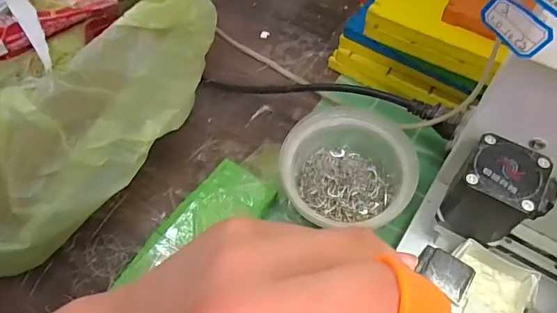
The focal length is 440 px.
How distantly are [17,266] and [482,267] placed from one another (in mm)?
333

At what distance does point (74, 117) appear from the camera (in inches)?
12.43

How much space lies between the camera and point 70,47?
0.332 metres

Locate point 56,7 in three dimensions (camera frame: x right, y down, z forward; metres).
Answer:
(-0.167, -0.113, 0.330)

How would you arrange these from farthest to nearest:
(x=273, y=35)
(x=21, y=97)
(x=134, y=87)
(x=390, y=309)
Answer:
(x=273, y=35)
(x=134, y=87)
(x=21, y=97)
(x=390, y=309)

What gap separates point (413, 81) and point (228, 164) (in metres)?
0.184

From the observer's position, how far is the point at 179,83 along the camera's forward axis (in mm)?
374

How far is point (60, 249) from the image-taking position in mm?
345

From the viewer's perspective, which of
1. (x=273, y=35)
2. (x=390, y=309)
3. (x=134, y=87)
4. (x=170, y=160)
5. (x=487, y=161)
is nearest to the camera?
(x=390, y=309)

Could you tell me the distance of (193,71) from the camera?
15.28 inches

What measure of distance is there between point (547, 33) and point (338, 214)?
0.196m

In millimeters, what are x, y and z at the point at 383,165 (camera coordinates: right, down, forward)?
(85, 8, 353)

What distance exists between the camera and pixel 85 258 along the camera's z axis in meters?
0.346

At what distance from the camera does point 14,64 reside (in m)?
0.313

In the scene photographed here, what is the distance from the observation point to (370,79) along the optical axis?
0.412 metres

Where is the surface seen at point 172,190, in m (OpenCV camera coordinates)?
(-0.090, 0.029, 0.372)

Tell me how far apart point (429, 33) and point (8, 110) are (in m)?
0.308

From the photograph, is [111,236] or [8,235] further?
[111,236]

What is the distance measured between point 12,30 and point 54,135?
7.9 centimetres

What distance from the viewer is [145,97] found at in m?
0.345

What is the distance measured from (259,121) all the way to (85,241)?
18.0 centimetres

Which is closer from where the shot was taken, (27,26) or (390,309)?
(390,309)
